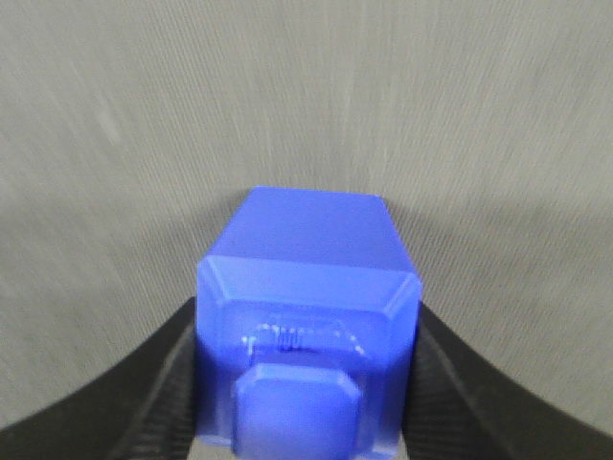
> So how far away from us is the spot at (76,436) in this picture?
The depth is 7.7 cm.
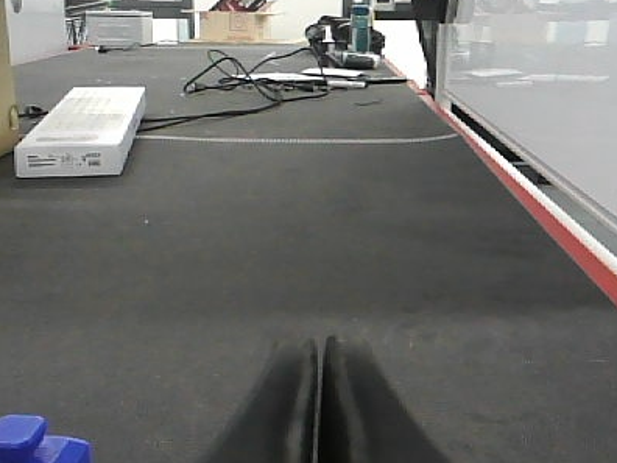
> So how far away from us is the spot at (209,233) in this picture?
The depth is 83.7 cm.
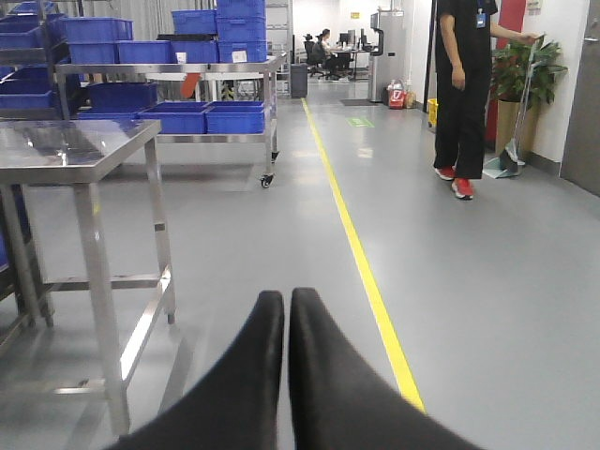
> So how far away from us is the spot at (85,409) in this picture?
The depth is 134.5 cm.
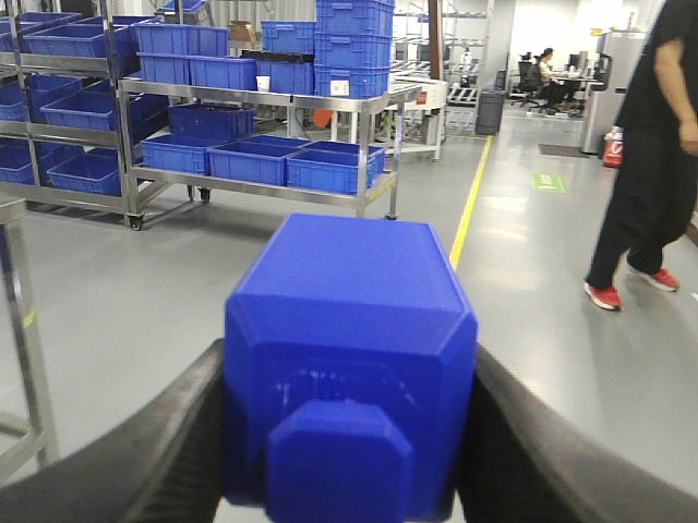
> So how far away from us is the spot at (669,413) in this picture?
The depth is 183.5 cm.
